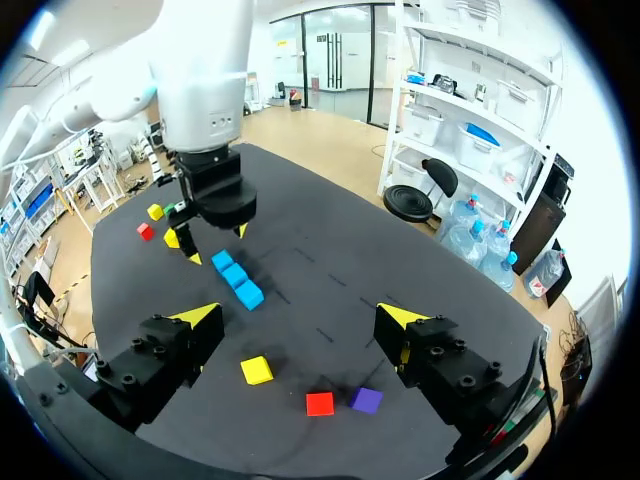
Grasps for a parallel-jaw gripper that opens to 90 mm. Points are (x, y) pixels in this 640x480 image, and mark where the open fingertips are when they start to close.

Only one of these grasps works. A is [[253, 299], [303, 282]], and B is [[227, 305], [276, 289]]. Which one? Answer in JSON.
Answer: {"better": "B", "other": "finger_hits_object"}

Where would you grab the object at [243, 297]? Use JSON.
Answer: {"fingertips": [[233, 311], [268, 285]]}

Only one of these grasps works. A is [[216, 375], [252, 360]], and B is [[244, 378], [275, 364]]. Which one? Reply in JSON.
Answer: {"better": "B", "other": "finger_hits_object"}

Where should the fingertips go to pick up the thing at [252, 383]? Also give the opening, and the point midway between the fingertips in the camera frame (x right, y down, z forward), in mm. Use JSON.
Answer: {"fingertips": [[241, 377], [278, 366]], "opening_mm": 54, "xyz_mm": [-61, 184, 231]}

